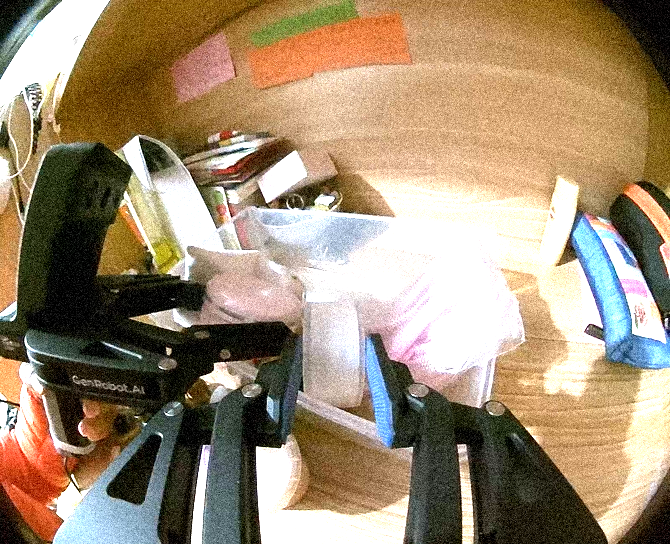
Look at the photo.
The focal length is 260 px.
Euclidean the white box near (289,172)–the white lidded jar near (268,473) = 27.6 cm
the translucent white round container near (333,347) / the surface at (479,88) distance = 28.4 cm
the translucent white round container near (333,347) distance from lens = 13.0 cm
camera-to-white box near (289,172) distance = 27.1 cm
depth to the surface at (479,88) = 18.1 cm
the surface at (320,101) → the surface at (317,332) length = 27.9 cm
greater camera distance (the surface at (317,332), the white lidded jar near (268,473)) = the surface at (317,332)
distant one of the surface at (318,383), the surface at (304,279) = the surface at (304,279)
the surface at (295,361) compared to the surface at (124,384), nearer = the surface at (124,384)
